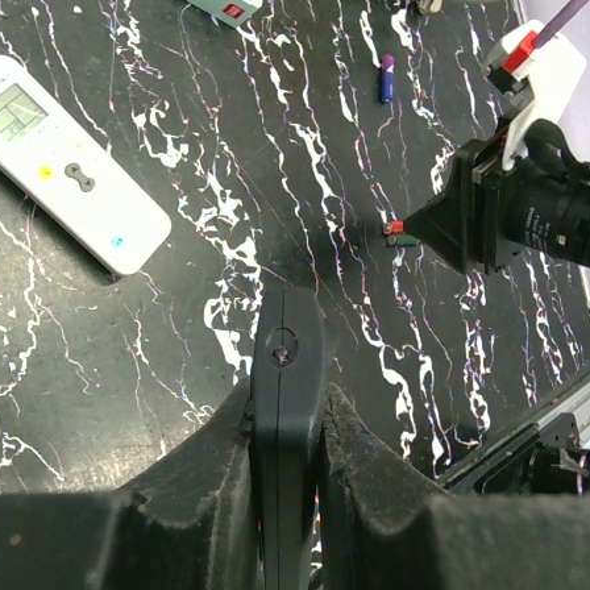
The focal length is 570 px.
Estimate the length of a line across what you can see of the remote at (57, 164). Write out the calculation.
True size ≈ 4.8 cm
Endpoints: (29, 193), (88, 134)
Size in the image = sqrt((88 - 29)^2 + (193 - 134)^2) = 83 px
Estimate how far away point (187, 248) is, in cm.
38.3
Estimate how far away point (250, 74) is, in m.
0.430
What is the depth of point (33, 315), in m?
0.319
